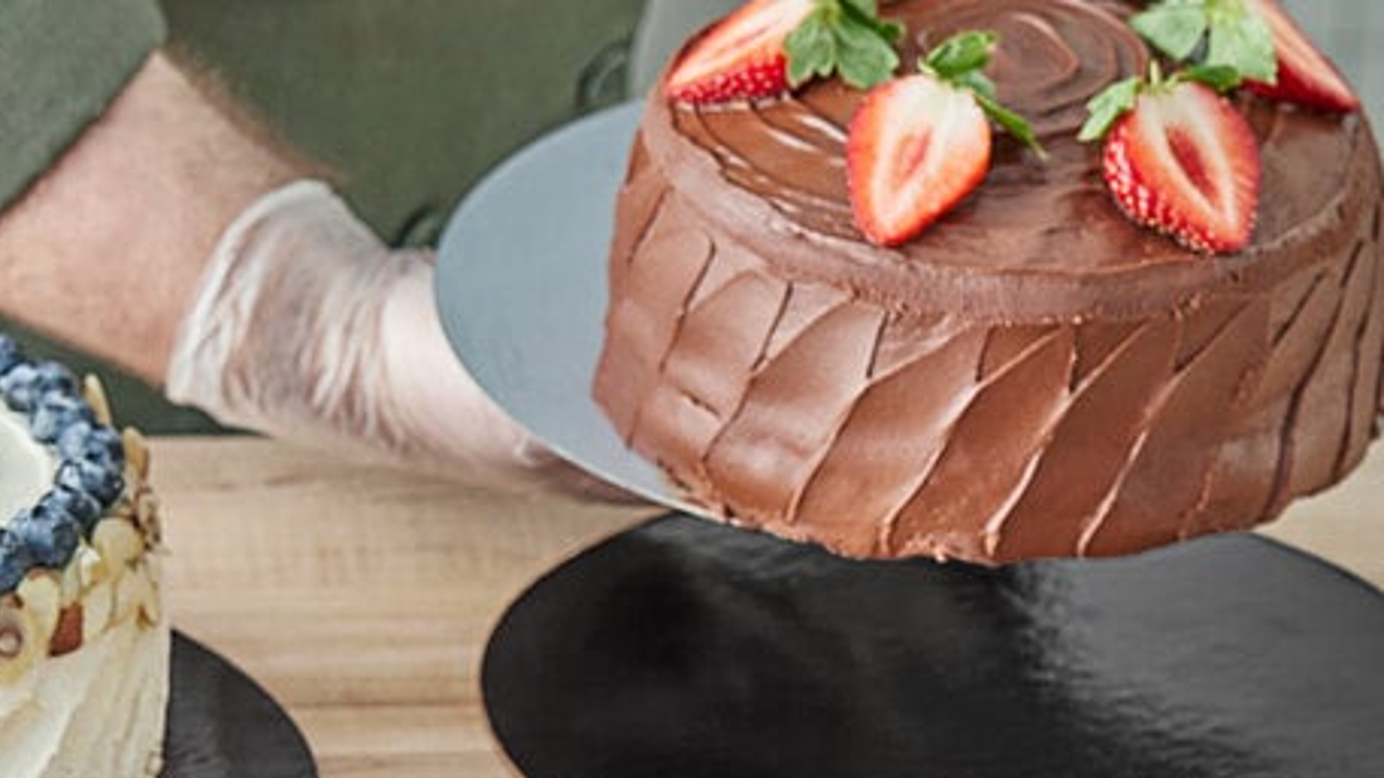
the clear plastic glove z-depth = 131 cm
